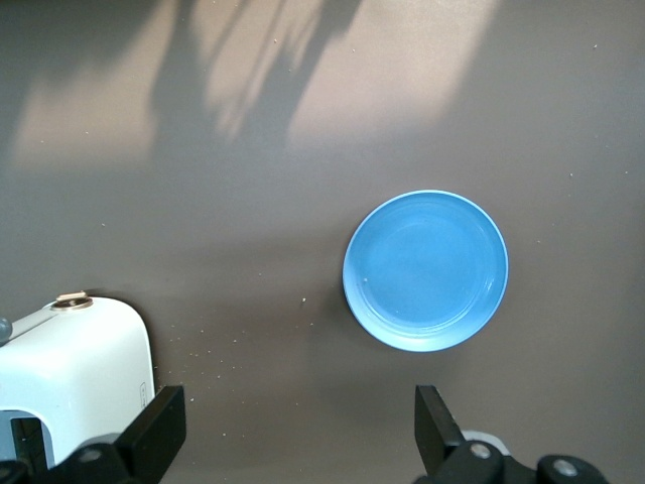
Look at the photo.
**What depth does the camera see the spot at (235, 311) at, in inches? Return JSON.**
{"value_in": 19.3}

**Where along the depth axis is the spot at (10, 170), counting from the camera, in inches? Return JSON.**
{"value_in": 17.9}

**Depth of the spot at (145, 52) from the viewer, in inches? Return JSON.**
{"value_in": 17.4}

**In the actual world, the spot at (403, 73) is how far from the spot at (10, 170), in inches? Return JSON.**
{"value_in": 18.7}

